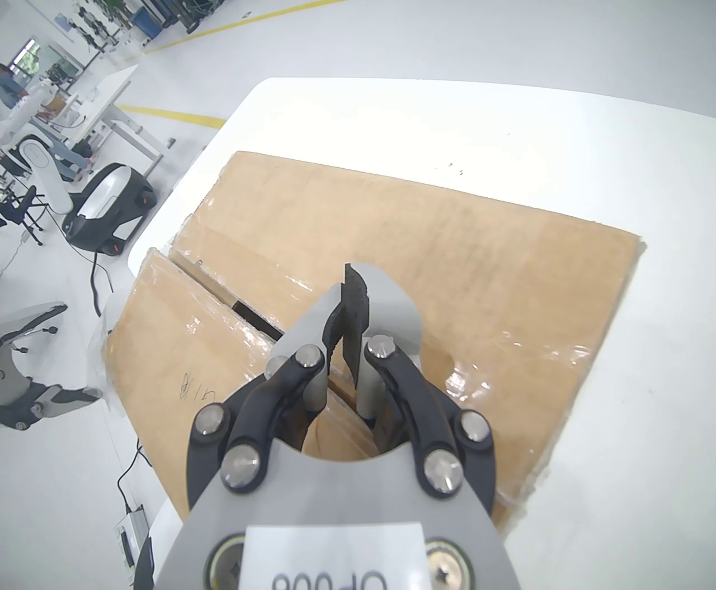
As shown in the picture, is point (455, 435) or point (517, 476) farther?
point (517, 476)

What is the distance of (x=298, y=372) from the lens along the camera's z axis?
0.253 feet

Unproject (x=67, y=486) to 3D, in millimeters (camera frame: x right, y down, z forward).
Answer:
(-1543, 1127, 1329)

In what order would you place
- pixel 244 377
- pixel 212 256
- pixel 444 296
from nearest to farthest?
pixel 444 296 < pixel 244 377 < pixel 212 256

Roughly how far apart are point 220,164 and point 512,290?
674 mm

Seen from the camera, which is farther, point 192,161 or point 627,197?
point 192,161

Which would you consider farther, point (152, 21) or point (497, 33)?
point (152, 21)

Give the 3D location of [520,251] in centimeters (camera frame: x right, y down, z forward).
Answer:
(8.0, -1.5, 12.0)

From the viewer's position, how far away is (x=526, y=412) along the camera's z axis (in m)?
0.100

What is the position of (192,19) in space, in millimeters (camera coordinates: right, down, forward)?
(-2265, -3945, 3671)

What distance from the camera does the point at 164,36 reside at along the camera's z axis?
4330mm

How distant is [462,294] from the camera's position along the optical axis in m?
0.125

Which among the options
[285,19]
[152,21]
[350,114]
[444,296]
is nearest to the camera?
[444,296]

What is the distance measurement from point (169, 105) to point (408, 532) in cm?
392.3

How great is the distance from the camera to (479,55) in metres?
1.214

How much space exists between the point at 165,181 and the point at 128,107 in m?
2.640

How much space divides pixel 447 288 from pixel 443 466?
0.087 meters

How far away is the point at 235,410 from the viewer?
7.5 centimetres

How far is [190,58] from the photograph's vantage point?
3.178 metres

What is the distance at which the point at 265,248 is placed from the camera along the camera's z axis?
0.193 meters

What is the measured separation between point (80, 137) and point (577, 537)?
2.385 metres

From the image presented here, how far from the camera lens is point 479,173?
321mm

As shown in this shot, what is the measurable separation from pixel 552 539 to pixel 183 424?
0.286 metres
